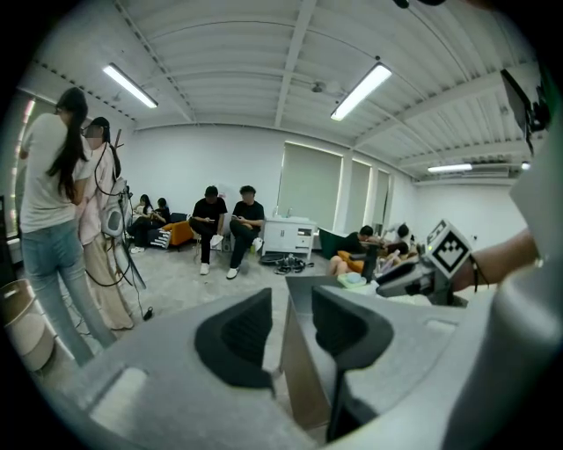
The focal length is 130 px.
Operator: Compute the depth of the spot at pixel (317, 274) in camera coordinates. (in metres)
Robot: 2.02 meters
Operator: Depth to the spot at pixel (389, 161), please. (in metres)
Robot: 2.95 meters
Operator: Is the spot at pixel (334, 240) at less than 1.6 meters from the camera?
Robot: no
